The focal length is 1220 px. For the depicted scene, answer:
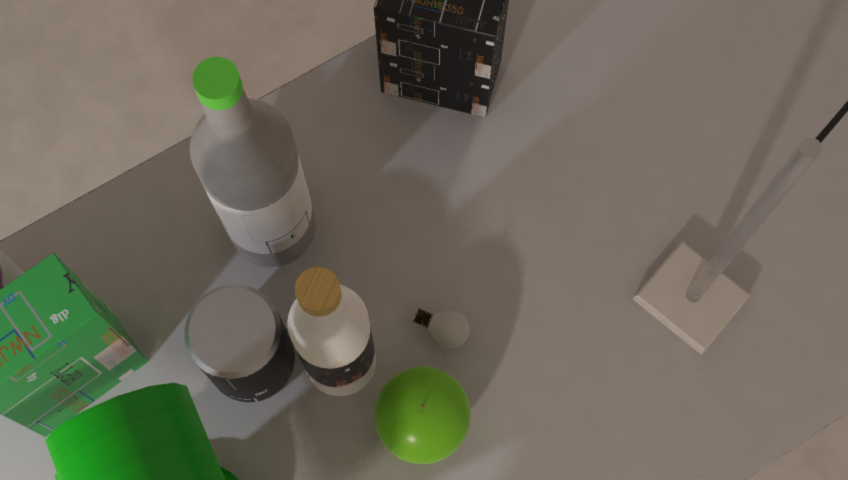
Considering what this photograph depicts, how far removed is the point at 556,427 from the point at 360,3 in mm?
1062

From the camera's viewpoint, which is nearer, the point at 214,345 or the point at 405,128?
the point at 214,345

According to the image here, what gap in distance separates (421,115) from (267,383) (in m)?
0.287

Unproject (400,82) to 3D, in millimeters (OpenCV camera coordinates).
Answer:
(-21, -139, 1074)

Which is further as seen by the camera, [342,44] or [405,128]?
[342,44]

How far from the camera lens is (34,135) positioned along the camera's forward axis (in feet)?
6.054

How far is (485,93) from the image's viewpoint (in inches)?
41.32

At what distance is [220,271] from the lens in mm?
1055

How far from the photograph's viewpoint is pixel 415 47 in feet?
3.285

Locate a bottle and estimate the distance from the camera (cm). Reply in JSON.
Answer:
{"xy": [250, 168], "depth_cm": 86.2}

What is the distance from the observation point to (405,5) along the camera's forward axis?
37.62 inches

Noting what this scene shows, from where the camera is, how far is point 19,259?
105.9 centimetres

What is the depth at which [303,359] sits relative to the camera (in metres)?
0.919

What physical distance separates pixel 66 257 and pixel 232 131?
308 mm

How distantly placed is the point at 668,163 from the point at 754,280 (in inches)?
5.02

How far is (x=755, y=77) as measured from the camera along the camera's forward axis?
111.0cm

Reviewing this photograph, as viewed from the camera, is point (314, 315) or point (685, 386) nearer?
point (314, 315)

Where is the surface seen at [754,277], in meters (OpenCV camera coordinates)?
(0.285, 0.032, 1.053)
